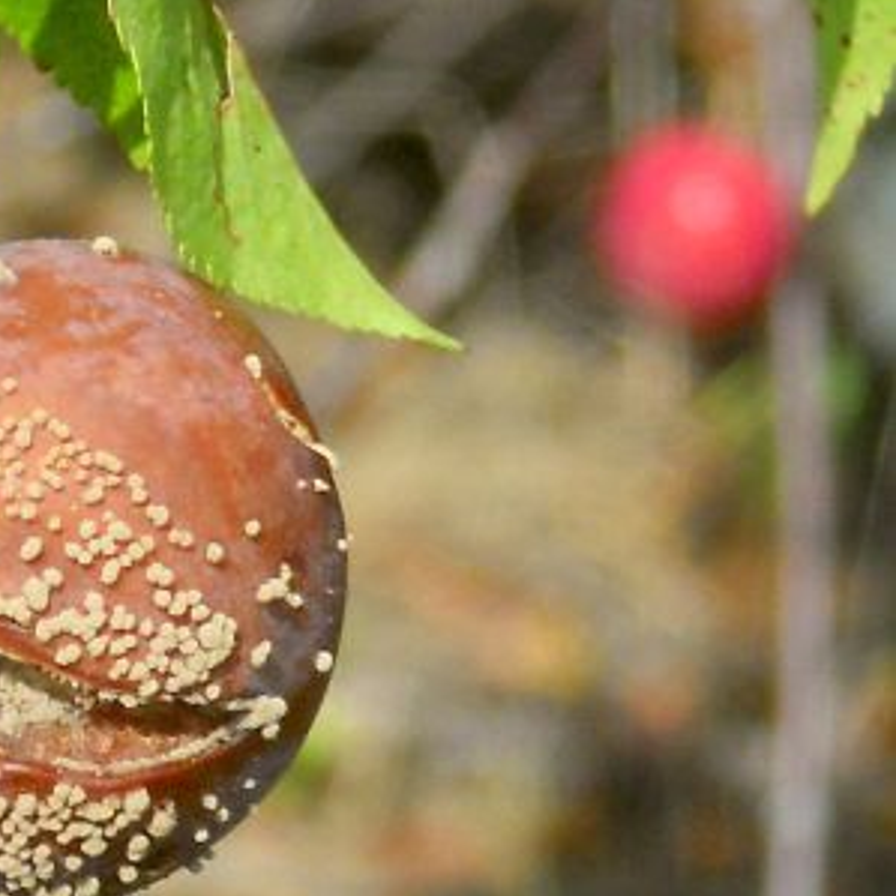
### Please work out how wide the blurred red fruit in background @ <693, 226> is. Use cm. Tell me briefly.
I'd say 2.7 cm.

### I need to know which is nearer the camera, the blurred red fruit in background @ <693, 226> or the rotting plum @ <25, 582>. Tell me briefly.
The rotting plum is nearer.

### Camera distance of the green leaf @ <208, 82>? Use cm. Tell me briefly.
It's about 20.2 cm away.

